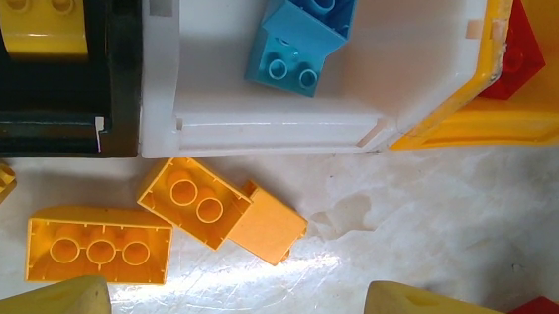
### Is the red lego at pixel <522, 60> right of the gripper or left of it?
right

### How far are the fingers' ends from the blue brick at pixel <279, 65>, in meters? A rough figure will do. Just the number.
0.12

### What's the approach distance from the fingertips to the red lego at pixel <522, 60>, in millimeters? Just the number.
150

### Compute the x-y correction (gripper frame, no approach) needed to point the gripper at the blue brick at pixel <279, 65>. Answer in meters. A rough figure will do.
0.02 to the right / 0.03 up

